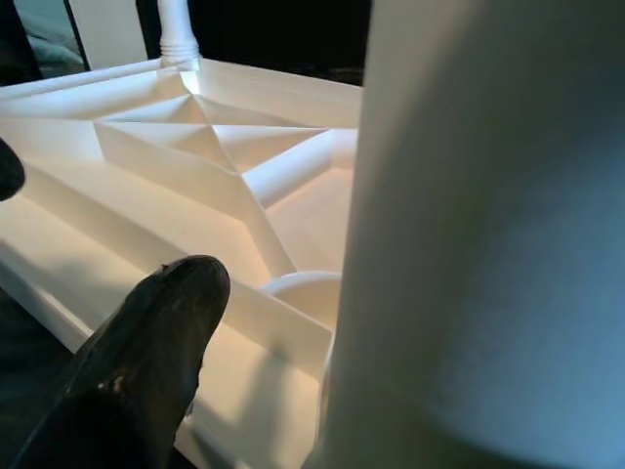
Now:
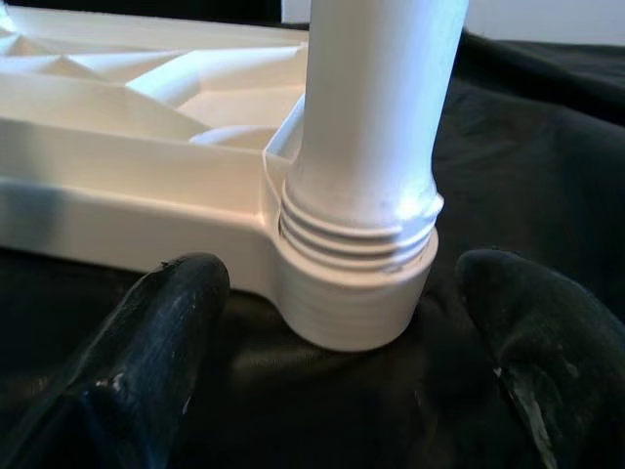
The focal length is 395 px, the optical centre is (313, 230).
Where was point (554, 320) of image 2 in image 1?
on the gripper
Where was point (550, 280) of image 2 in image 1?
on the gripper
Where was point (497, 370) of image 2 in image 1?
on the gripper
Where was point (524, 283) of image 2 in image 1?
on the gripper
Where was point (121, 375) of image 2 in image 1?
on the gripper
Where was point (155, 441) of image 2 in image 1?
on the gripper
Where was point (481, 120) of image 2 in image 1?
out of view
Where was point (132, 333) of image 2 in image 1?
on the gripper
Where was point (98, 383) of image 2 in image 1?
on the gripper
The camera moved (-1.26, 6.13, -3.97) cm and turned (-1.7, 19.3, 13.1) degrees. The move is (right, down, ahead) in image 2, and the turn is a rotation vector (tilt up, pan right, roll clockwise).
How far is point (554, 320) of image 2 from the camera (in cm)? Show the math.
In image 1: it moves with the camera, so can't triangulate
Estimated depth ≈ 6.7 cm
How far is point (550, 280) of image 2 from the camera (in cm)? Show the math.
In image 1: it moves with the camera, so can't triangulate
Estimated depth ≈ 7.3 cm
